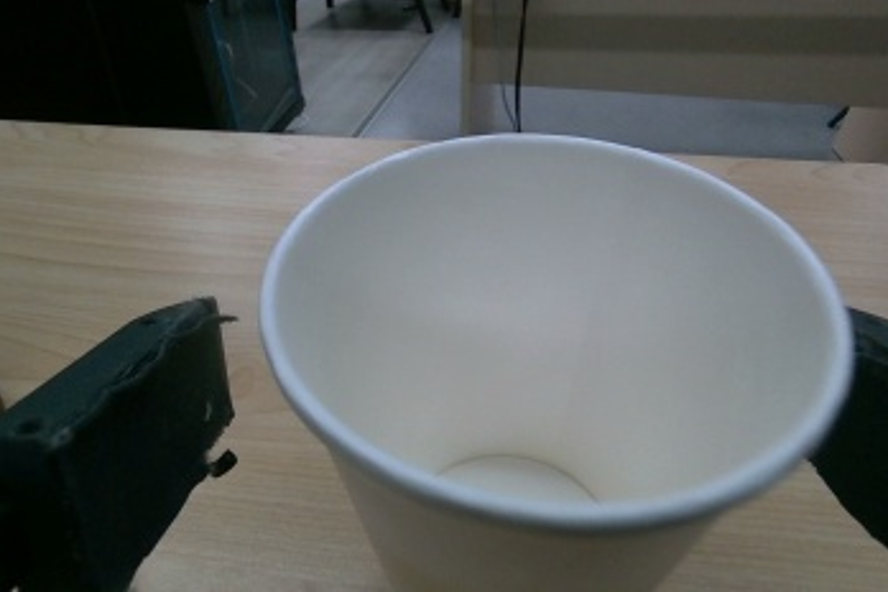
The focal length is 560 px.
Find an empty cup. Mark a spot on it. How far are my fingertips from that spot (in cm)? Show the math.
Where the fingertips would meet: pixel (496, 317), depth ≈ 11.2 cm
Empty cup: pixel (552, 363), depth ≈ 12.7 cm
Ahead = object depth - fingertip depth = 12.7 - 11.2 = 1.5 cm
Right of the fingertips ≈ 1.4 cm
Down from the fingertips ≈ 1.1 cm
Straight-line distance = √(ahead² + right² + down²) = √(1.5² + 1.4² + 1.1²) = 2.3 cm
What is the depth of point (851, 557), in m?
0.132
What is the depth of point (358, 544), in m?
0.135
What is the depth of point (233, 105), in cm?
150.5
